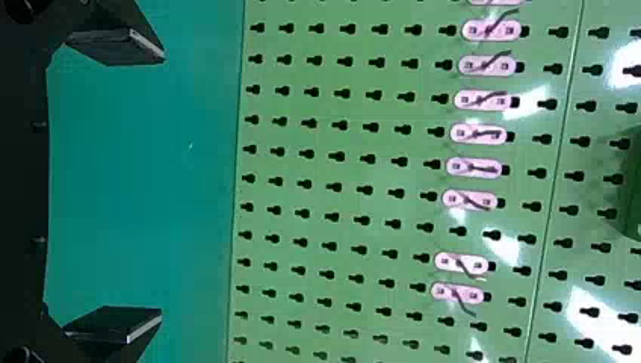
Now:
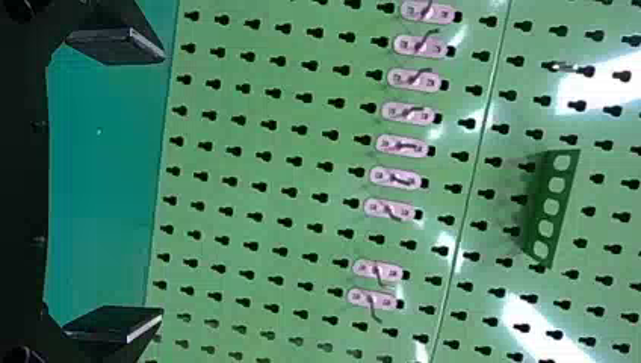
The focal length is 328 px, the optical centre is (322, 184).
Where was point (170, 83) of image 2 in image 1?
[240, 95]
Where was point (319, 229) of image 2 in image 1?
[397, 224]
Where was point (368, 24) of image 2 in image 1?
[433, 15]
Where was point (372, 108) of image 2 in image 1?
[444, 98]
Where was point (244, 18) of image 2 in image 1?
[308, 24]
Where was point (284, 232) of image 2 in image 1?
[362, 230]
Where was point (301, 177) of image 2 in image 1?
[376, 174]
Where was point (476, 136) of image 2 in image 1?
[559, 117]
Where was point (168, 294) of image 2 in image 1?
[251, 297]
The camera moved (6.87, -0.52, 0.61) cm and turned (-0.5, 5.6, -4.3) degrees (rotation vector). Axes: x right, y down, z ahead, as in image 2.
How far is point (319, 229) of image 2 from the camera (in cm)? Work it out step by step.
In image 1: (397, 224)
Lens distortion: small
Without the rotation = (397, 224) rotated by (0.5, -5.6, 4.3) degrees = (361, 225)
Parallax in x = 361 - 319 = 42 px
Pixels from centre = 361 - 322 = 39 px
Depth = (focal length * move right - pixels from centre * move ahead) / parallax = (328 * 6.87 - 39 * 0.61) / 42 = (2253.36 - 23.79) / 42 = 2229.57 / 42 = 53.1 cm
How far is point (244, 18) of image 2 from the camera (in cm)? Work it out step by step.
In image 1: (308, 24)
Lens distortion: small
Without the rotation = (308, 24) rotated by (0.5, -5.6, 4.3) degrees = (288, 17)
Parallax in x = 288 - 244 = 44 px
Pixels from centre = 288 - 322 = -34 px
Depth = (focal length * move right - pixels from centre * move ahead) / parallax = (328 * 6.87 - (-34) * 0.61) / 44 = (2253.36 - (-20.74)) / 44 = 2274.1 / 44 = 51.7 cm
